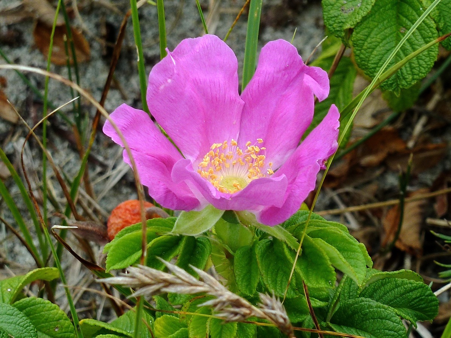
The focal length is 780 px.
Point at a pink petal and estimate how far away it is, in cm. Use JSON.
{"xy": [280, 101], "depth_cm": 25.0}
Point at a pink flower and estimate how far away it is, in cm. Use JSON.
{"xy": [229, 130], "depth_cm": 26.1}
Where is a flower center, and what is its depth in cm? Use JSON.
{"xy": [233, 165], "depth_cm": 27.1}
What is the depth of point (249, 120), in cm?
26.0
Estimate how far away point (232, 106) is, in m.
0.255
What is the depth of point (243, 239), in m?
0.240
